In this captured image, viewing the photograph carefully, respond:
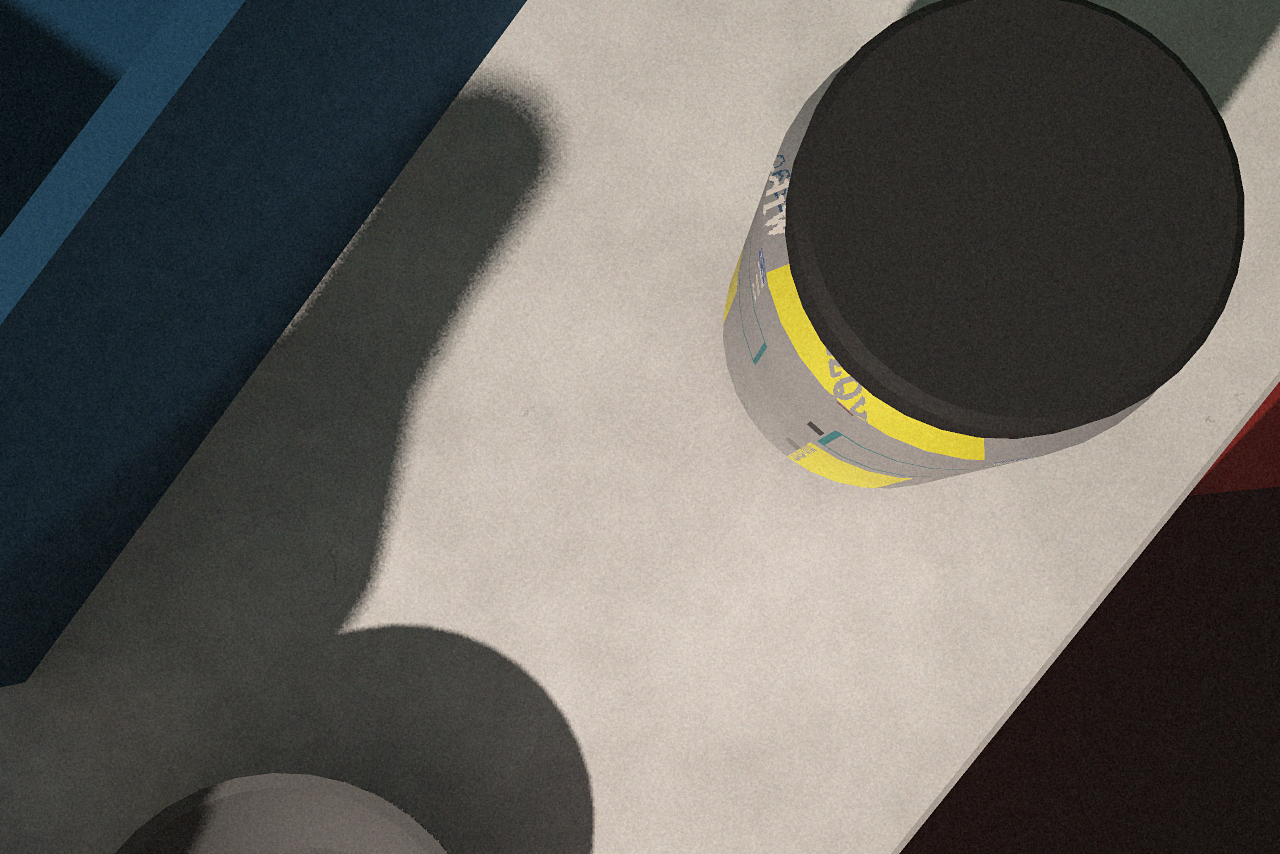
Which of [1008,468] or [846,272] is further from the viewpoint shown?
[1008,468]

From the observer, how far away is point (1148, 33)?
211mm

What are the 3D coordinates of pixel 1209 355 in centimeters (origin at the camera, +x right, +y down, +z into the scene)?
(13.5, -1.7, 33.4)

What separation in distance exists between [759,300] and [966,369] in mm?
47

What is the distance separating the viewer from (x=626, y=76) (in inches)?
13.36

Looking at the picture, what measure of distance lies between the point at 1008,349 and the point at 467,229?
0.540 feet

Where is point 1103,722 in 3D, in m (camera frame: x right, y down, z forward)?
(0.328, 0.209, 1.000)

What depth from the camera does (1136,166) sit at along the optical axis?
0.208 meters

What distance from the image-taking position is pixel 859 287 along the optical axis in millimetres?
207

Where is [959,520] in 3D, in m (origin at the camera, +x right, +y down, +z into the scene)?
(0.075, 0.022, 0.330)

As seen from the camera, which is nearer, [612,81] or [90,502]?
[90,502]

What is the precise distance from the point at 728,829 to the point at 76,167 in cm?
20.1

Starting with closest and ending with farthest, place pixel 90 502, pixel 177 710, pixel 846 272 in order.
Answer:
pixel 846 272, pixel 90 502, pixel 177 710

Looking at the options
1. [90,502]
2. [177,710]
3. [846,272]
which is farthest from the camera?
[177,710]

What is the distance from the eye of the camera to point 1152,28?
34.1 centimetres

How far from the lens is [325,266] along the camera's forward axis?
331 millimetres

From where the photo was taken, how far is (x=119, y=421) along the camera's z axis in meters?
0.278

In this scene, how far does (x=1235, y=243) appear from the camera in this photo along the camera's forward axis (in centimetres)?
20.8

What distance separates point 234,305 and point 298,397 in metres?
0.042

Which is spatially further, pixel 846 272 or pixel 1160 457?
pixel 1160 457

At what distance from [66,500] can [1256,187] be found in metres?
0.276

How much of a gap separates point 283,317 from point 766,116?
0.124m

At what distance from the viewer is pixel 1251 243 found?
1.103 ft
